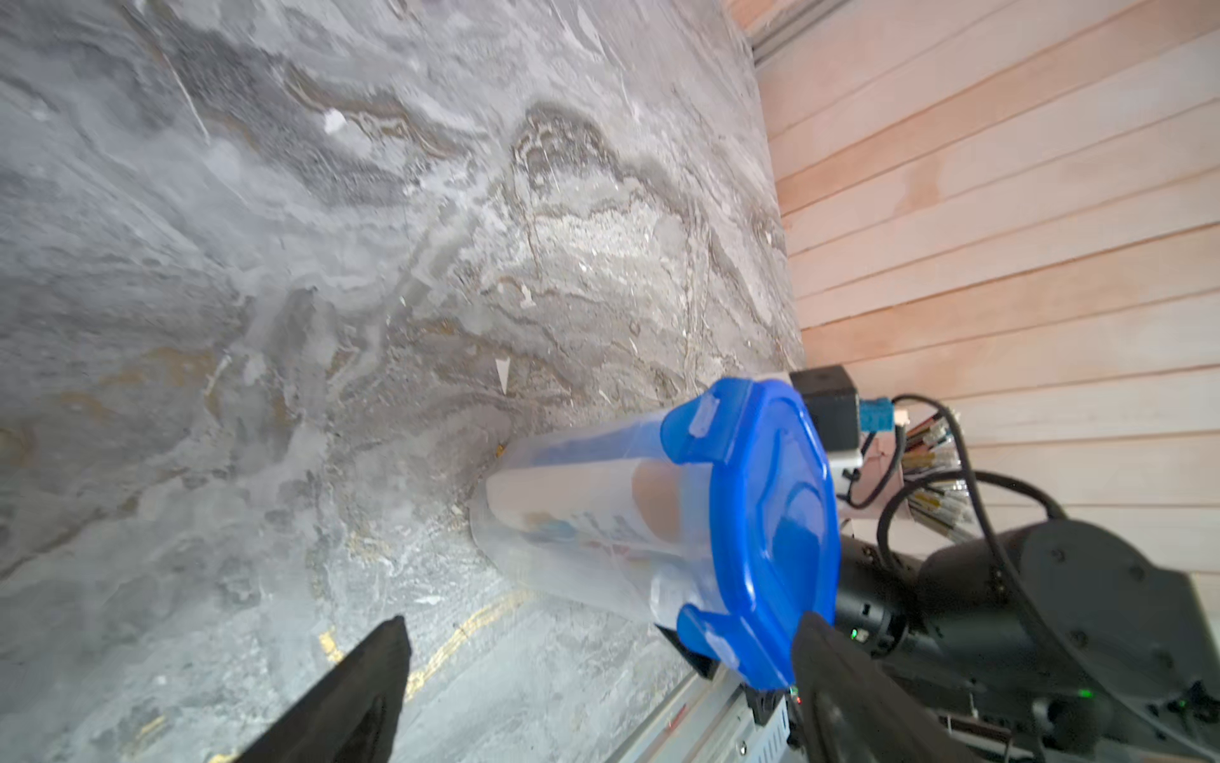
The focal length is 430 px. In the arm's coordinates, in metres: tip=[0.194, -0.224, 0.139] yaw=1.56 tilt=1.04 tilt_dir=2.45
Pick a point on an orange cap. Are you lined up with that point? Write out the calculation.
Orange cap: pixel (650, 488)
Spot straight below the gripper: (380, 579)
Error right in the image ≈ 0.041 m
Error up in the image ≈ 0.031 m
Image right, in the arm's axes = (cos(yaw), sin(yaw)) = (cos(1.56), sin(1.56)) = (0.011, 1.000)
Image up, in the arm's axes = (-sin(yaw), cos(yaw)) = (-1.000, 0.011)
Move = error right × image right + error up × image up = 0.041 × (0.011, 1.000) + 0.031 × (-1.000, 0.011) = (-0.031, 0.041) m
Target = tip + move = (0.194, -0.224) + (-0.031, 0.041) = (0.163, -0.183) m
Length of the move = √((-0.031)² + 0.041²) = 0.051 m
Lined up (within 0.02 m)? 0.051 ≥ 0.02, so no
